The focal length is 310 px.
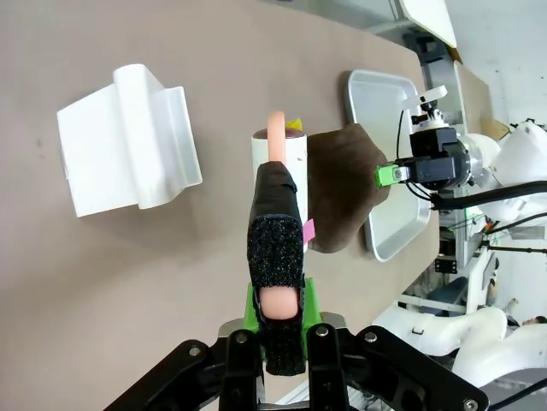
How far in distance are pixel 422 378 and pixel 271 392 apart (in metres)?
0.420

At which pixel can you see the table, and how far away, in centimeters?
(129, 283), 29.0 centimeters

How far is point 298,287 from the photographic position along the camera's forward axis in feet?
0.341

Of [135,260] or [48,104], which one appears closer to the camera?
[48,104]

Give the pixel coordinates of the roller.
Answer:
[278,150]

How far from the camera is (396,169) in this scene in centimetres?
33.3

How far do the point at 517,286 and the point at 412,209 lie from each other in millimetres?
3505

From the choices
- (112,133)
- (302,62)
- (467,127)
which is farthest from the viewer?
(467,127)

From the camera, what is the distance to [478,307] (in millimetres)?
1971

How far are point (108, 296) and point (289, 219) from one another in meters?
0.263

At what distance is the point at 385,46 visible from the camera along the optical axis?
2.033 ft

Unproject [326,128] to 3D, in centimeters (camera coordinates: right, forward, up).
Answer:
(7.7, 48.2, 15.0)

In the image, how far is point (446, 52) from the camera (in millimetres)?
2928

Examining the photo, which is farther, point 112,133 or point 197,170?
point 197,170

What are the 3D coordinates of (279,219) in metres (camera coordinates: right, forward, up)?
(0.000, 0.095, 0.001)

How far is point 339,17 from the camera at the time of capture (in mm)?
1775

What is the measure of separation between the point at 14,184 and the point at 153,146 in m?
0.150

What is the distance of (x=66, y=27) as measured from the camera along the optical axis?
21.3 cm

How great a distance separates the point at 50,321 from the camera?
0.232 meters
